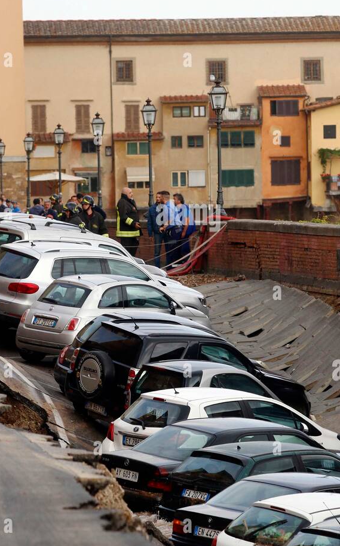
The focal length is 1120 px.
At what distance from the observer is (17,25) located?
6474cm

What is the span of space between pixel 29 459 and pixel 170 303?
9294 mm

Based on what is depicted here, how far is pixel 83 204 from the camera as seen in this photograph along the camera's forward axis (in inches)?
1053

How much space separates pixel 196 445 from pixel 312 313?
39.9 feet

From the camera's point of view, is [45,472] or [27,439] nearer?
[45,472]

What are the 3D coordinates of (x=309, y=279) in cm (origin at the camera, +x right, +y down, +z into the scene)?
(295, 13, 2375)

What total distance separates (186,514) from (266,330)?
13.9 meters

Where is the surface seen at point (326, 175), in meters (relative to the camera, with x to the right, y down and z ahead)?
(11.10, -6.88, 79.11)

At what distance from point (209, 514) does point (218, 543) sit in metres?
0.62

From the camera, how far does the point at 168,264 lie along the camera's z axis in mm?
29149

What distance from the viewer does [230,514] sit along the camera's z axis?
351 inches

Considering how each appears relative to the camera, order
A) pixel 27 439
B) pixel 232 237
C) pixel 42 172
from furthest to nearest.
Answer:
pixel 42 172, pixel 232 237, pixel 27 439

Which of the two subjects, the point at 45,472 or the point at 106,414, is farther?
the point at 106,414

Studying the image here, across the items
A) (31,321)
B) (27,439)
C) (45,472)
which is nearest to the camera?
(45,472)

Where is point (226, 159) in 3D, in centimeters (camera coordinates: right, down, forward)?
(404, -805, 7945)

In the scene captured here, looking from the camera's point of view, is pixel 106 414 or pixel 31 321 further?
pixel 31 321

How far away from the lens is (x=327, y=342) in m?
21.1

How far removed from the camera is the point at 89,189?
79474mm

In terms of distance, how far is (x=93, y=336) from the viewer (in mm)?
13463

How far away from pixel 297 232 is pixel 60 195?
435 inches

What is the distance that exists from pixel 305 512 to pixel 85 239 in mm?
11672

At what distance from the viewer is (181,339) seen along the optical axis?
43.9ft

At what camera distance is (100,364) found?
42.6 ft
